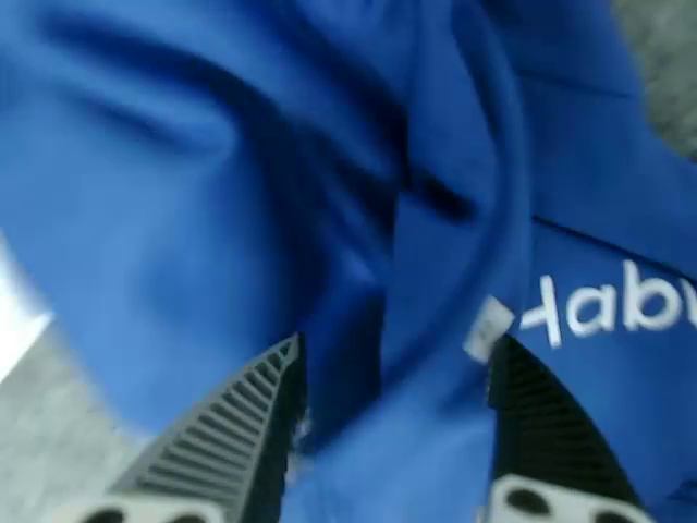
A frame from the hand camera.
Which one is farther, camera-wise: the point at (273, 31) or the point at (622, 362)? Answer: The point at (622, 362).
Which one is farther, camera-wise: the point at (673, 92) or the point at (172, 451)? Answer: The point at (673, 92).
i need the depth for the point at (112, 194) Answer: About 12.1 cm.
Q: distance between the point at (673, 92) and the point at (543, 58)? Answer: About 4.2 cm.
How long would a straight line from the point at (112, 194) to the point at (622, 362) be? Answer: About 14.1 cm.
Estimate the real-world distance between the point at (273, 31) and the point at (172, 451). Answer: About 9.1 cm.
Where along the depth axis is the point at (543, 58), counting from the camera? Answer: About 11.8 cm.
